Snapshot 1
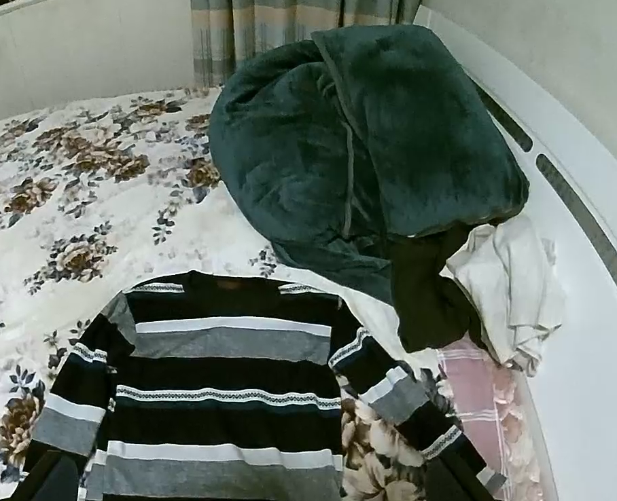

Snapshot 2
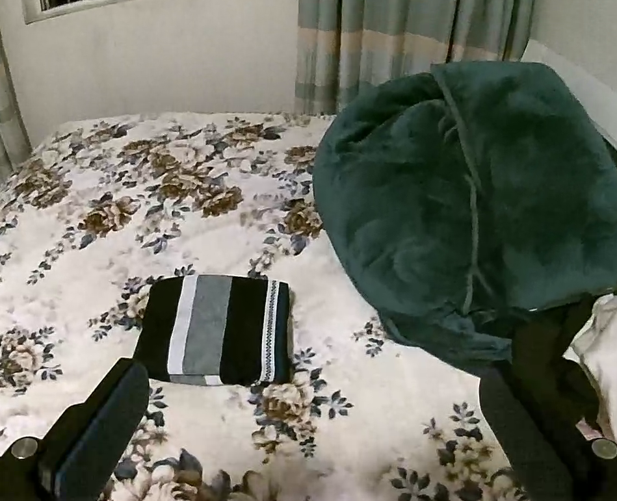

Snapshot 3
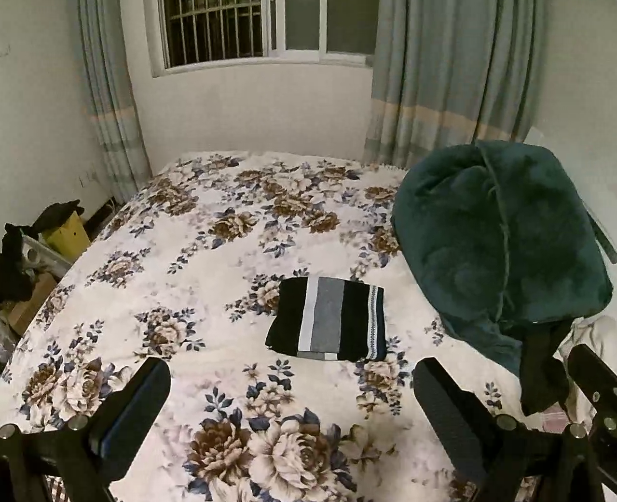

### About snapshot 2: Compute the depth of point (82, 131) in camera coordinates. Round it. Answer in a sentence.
The distance between the lens and point (82, 131) is 144 cm.

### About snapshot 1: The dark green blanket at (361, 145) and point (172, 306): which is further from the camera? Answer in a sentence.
Given the dark green blanket at (361, 145) and point (172, 306), the farther one from the lens is the dark green blanket at (361, 145).

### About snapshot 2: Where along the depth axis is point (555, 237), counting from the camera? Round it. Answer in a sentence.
The depth at point (555, 237) is 75 cm.

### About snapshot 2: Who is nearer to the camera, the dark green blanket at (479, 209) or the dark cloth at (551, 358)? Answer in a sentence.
Comparing how far the dark green blanket at (479, 209) and the dark cloth at (551, 358) are from the camera, the nearer is the dark cloth.

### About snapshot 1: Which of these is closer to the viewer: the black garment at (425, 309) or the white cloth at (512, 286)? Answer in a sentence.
Comparing the black garment at (425, 309) with the white cloth at (512, 286), the nearer to the camera is the white cloth.

